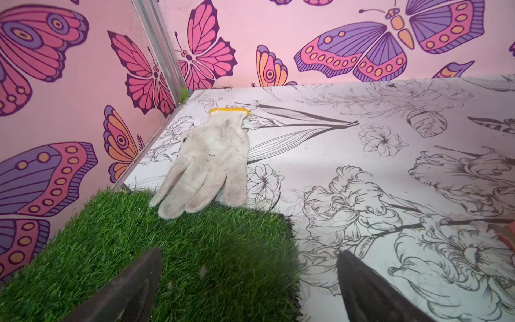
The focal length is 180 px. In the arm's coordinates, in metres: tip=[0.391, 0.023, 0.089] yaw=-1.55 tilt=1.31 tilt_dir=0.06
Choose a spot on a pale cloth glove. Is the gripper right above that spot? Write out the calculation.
Pale cloth glove: at (208, 164)
Going straight down, the gripper lands at: (260, 297)
Gap right in the image ≈ -0.068 m
Gap up in the image ≈ 0.150 m
Image right, in the arm's axes = (cos(yaw), sin(yaw)) = (cos(-1.55), sin(-1.55)) = (0.021, -1.000)
Image up, in the arm's axes = (-sin(yaw), cos(yaw)) = (1.000, 0.021)
Move = gap right × image right + gap up × image up = -0.068 × (0.021, -1.000) + 0.150 × (1.000, 0.021) = (0.149, 0.071) m
New position = tip + move = (0.391, 0.023) + (0.149, 0.071) = (0.540, 0.094) m
Distance to move = √(0.149² + 0.071²) = 0.165 m
Lined up (within 0.02 m)? 0.165 ≥ 0.02, so no
